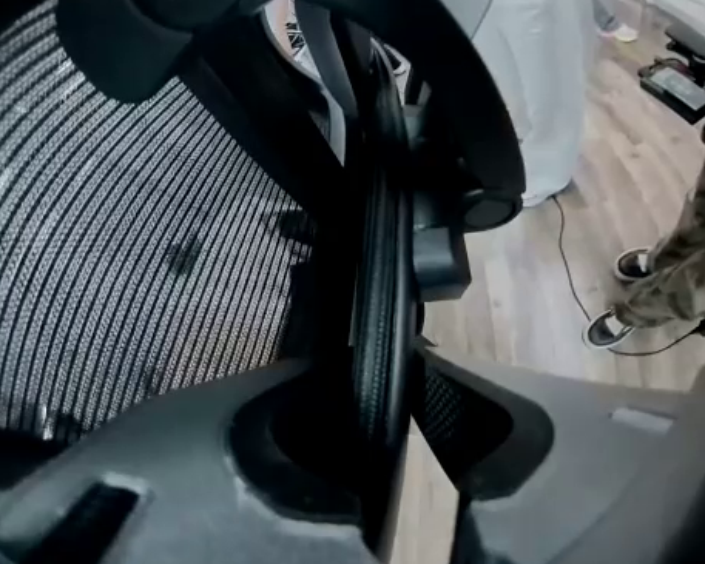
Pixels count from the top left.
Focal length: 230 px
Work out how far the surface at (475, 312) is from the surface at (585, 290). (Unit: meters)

Close to 0.401 m.

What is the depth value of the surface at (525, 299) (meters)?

Its depth is about 0.700 m.

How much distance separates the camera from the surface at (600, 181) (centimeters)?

Its depth is about 53.3 cm.

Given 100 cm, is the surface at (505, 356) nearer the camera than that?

Yep.

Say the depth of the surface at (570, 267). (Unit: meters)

Maybe 0.604 m.

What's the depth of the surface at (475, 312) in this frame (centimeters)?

Maybe 81.8 cm.

